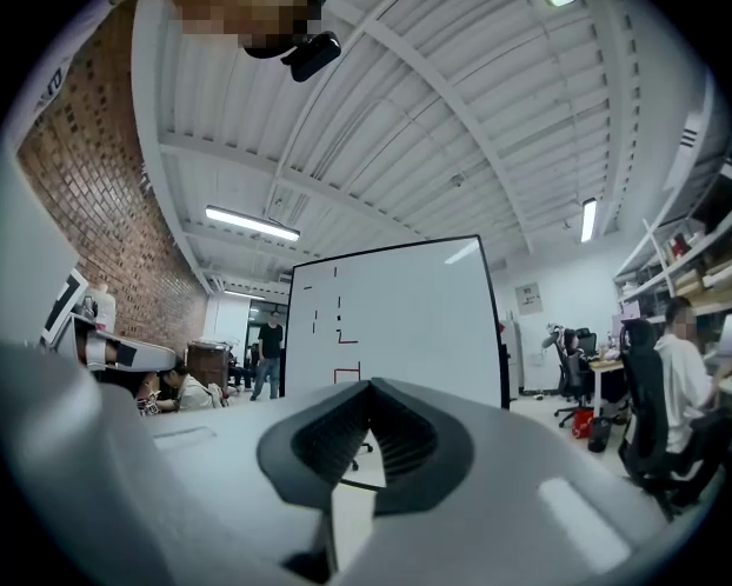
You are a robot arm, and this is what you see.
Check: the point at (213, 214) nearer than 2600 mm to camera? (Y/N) Y
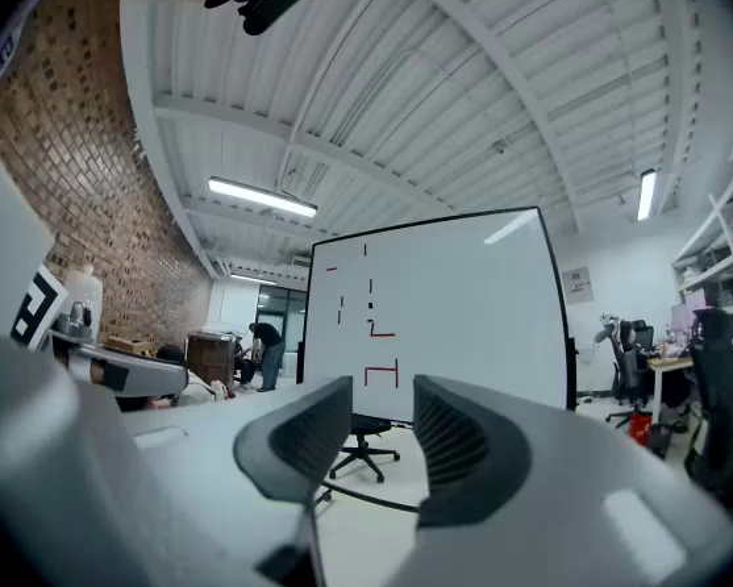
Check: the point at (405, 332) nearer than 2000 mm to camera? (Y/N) Y
